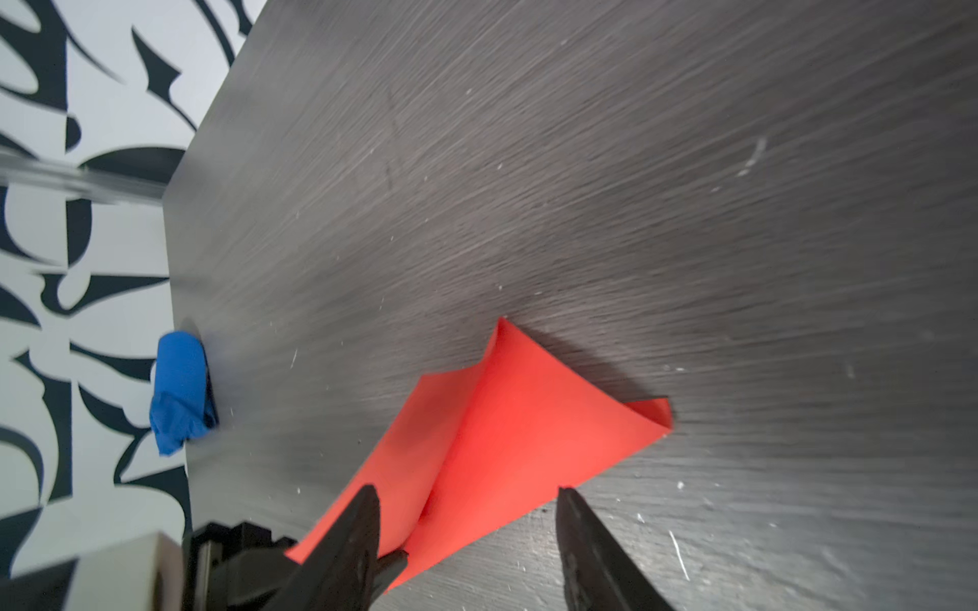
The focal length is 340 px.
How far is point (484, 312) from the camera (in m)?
0.18
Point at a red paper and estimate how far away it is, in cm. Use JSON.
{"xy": [504, 429], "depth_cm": 16.9}
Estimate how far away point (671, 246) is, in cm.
12.9
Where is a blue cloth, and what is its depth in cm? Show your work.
Pixel: (181, 408)
Edges: (167, 334), (186, 439)
Span in the image = √((186 − 167)² + (439 − 334)²) = 107 px
Physical span ≈ 15.1 cm
Distance = focal length × physical span ÷ span in the image = 340 × 15.1 ÷ 107 = 48.0 cm
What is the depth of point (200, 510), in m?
0.53
